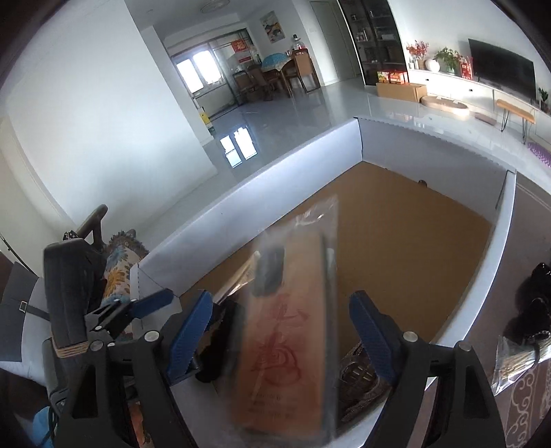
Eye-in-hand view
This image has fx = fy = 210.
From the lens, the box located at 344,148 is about 34.6 centimetres away.
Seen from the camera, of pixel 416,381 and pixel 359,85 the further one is pixel 359,85.
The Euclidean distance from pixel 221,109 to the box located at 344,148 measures 507.6 centimetres.
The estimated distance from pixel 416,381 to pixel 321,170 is 33.9 centimetres.
